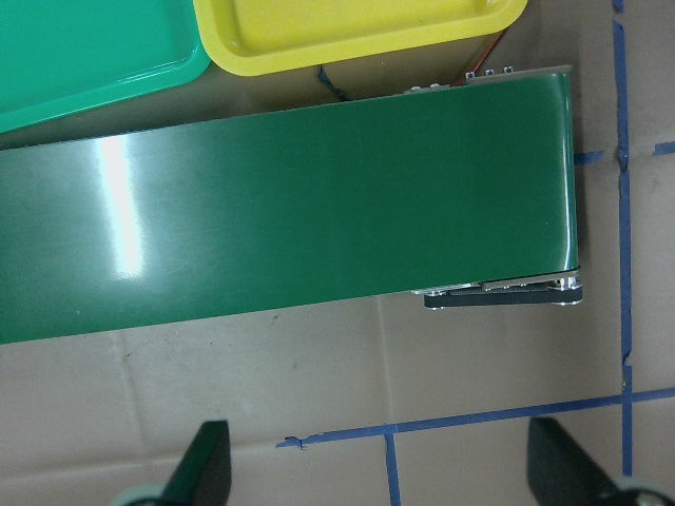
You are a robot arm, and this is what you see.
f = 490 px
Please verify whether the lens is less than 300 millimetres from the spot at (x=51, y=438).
no
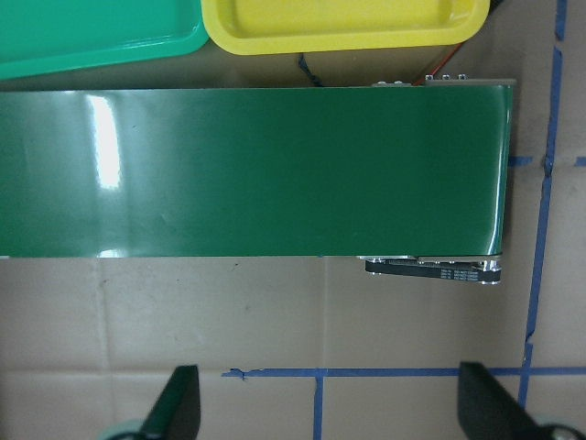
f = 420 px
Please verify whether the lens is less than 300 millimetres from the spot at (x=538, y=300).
no
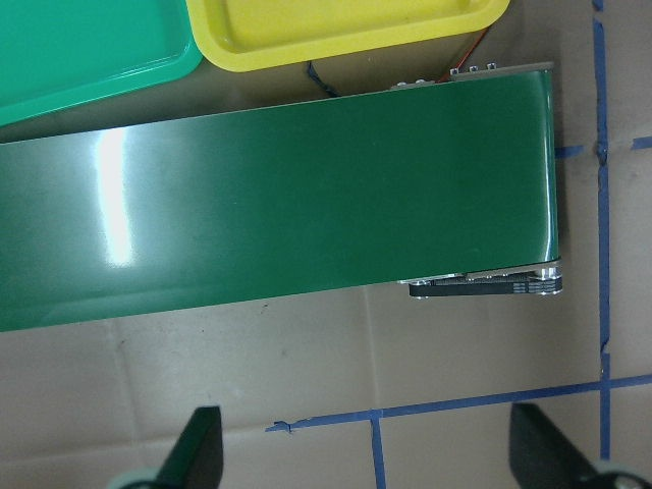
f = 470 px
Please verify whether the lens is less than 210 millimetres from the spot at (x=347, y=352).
no
